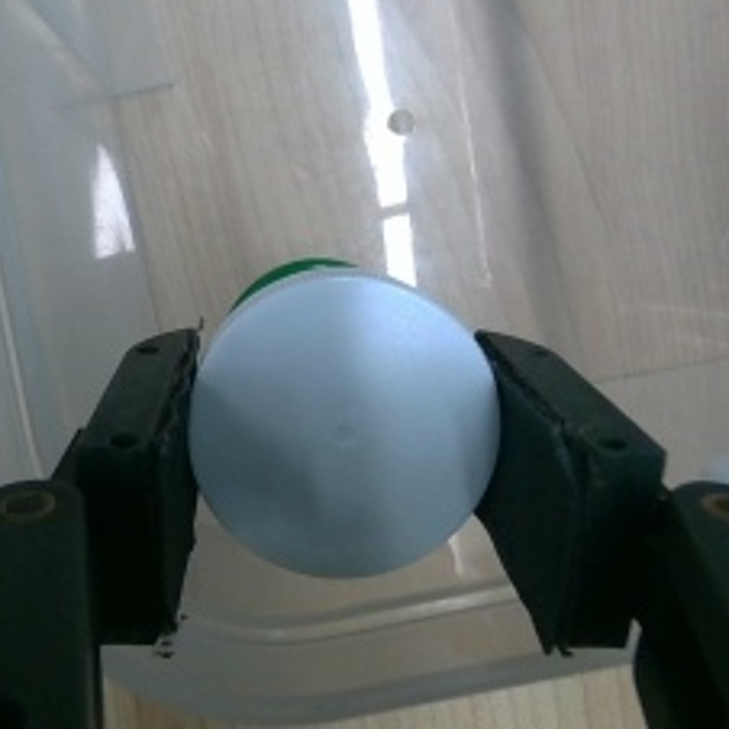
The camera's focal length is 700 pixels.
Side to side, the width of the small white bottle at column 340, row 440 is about 3.9 cm.
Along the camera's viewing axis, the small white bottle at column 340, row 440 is 8.9 cm out.
